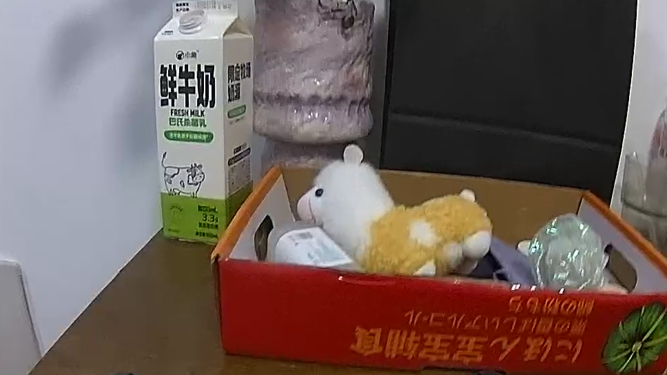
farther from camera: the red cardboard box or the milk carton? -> milk carton
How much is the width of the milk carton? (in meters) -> 0.090
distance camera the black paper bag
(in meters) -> 0.459
